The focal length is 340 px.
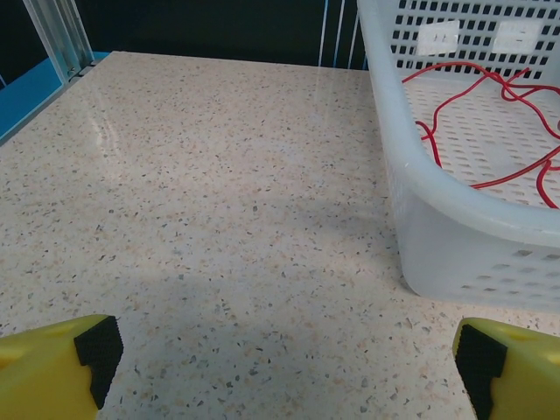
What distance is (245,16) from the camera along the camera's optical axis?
40.0 cm

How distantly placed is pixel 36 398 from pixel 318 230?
7.05 inches

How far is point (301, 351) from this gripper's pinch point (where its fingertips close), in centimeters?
8.7

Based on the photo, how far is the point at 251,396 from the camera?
0.511ft

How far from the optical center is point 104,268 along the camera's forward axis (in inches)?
7.92

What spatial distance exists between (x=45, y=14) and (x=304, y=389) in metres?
0.483

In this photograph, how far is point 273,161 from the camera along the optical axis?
0.277 meters

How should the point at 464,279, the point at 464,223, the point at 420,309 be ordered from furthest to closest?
the point at 420,309, the point at 464,279, the point at 464,223

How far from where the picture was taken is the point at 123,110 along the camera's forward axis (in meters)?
0.325

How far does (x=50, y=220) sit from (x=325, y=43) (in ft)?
1.143

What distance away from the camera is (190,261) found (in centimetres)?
20.7

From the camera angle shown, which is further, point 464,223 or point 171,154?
point 171,154

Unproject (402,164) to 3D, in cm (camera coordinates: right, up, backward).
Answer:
(4.0, 1.5, -11.2)

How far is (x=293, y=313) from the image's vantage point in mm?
185

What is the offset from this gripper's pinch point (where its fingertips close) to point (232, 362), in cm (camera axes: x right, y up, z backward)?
(-2.5, -4.1, -7.3)

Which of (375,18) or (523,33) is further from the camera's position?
(523,33)

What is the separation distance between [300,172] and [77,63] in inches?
14.24

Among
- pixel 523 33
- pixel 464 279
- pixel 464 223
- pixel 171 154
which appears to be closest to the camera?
pixel 464 223

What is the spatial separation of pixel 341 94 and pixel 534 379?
33.2 cm

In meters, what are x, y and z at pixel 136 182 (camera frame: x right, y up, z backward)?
(-0.107, 0.020, -0.254)

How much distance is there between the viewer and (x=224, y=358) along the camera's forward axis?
16.8cm

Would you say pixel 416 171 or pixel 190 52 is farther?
pixel 190 52

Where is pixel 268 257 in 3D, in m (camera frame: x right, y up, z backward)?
(-0.007, -0.030, -0.210)

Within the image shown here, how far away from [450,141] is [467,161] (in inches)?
1.11

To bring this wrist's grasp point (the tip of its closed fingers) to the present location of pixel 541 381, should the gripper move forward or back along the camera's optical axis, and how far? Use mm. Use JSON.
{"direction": "back", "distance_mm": 30}

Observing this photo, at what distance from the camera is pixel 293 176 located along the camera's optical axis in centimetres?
26.4

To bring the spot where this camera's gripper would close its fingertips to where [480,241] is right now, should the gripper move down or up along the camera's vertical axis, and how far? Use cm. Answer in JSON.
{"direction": "up", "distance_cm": 2.3}
